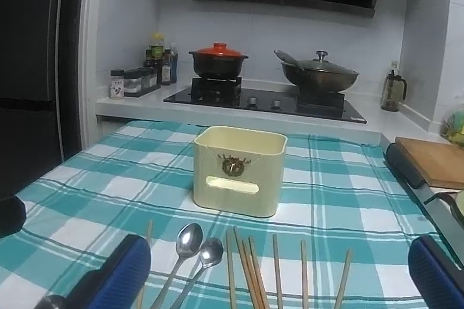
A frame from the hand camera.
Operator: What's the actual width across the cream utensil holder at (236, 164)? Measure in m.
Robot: 0.159
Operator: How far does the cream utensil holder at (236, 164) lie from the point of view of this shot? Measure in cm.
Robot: 52.9
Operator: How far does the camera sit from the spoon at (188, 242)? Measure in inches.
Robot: 17.2
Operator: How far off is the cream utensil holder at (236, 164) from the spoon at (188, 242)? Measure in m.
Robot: 0.158
